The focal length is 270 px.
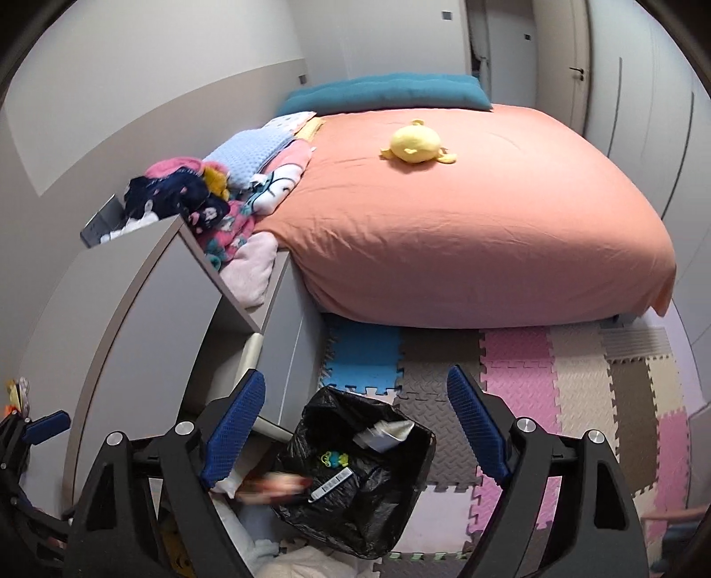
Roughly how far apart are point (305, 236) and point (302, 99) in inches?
54.17

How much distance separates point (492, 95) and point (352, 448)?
3773 millimetres

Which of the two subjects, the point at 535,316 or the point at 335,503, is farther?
the point at 535,316

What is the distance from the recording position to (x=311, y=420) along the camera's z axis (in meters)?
0.651

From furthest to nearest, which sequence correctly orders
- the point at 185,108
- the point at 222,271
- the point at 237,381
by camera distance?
the point at 185,108
the point at 222,271
the point at 237,381

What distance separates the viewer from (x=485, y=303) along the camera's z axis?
0.776 meters

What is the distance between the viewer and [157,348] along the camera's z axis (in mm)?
300

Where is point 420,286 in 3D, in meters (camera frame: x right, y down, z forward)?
(0.185, -0.034, 0.764)

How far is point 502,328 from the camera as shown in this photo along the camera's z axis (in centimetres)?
90.9

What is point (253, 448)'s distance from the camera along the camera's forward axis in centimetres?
71.3

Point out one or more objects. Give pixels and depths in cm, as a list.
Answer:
- salmon cover (467, 213): 66.4 cm
- yellow plush (415, 142): 80.0 cm
- white paper packet (384, 434): 60.8 cm

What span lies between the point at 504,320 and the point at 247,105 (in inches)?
65.01

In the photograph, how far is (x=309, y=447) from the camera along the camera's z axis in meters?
0.611

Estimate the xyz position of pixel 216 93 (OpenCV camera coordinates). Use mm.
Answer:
(-667, -984, 898)

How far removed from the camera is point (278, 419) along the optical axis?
63.3 centimetres

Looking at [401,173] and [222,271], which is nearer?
[222,271]

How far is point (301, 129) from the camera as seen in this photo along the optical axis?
119.4cm

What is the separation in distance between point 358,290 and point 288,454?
0.497m
